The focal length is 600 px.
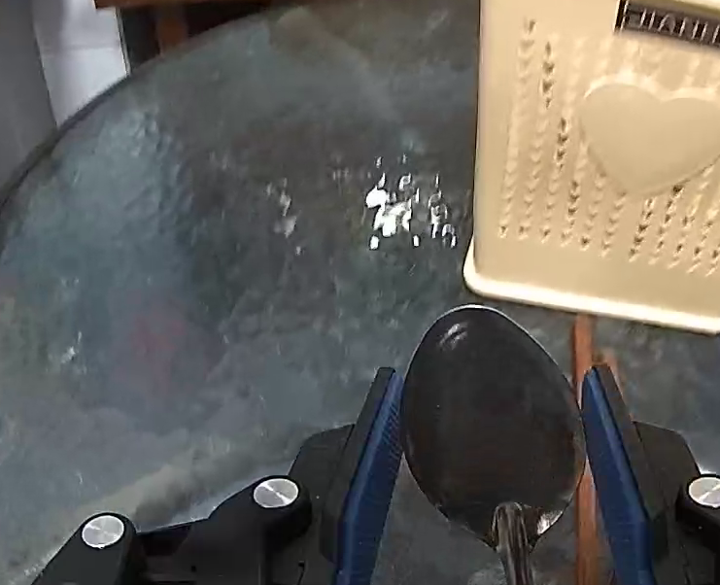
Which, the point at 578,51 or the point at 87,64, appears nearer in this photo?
the point at 578,51

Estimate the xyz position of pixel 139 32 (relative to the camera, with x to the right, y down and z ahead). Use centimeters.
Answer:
(-36.2, -38.3, 82.2)

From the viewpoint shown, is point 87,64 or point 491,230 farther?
point 87,64

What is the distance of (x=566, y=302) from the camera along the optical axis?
0.263 m

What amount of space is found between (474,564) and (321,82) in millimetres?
363

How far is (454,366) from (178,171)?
0.972 feet

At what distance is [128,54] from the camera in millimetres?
831

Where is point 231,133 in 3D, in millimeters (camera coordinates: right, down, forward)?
(-91, -105, 393)

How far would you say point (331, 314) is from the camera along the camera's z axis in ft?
0.909

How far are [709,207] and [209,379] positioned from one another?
0.221 m

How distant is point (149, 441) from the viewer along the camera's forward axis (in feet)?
0.768

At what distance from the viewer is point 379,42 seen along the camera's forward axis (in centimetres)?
49.3

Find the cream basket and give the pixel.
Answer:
(653, 155)

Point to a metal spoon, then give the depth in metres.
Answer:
[493, 430], 0.115 metres

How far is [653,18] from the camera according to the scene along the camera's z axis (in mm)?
158

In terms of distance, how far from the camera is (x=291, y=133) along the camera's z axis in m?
0.389

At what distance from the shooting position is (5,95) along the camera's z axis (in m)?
0.764

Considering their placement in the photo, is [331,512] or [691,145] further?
[691,145]

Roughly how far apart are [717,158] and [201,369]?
228 mm

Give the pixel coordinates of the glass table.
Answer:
(129, 274)
